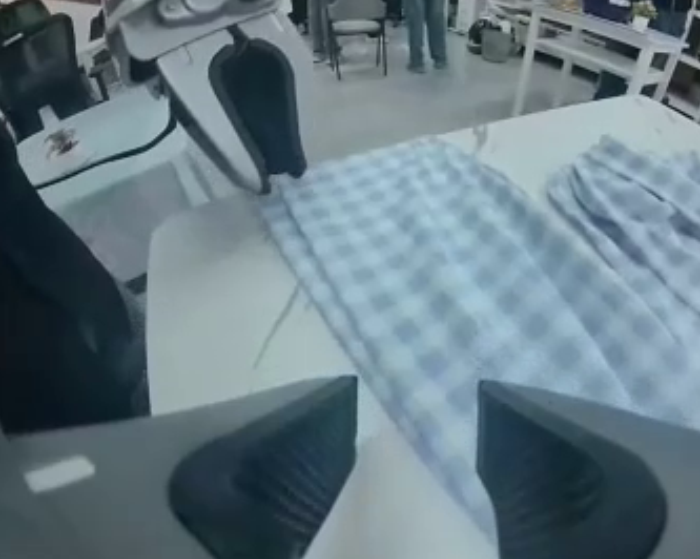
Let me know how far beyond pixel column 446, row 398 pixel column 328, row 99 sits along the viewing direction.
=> 206.4 cm
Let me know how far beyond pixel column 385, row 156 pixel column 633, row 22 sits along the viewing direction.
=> 53.0 cm
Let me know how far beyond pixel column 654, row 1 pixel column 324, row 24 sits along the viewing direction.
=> 164.6 cm
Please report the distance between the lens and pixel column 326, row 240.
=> 20.2 cm
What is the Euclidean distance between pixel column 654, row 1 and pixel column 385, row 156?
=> 195.1 cm
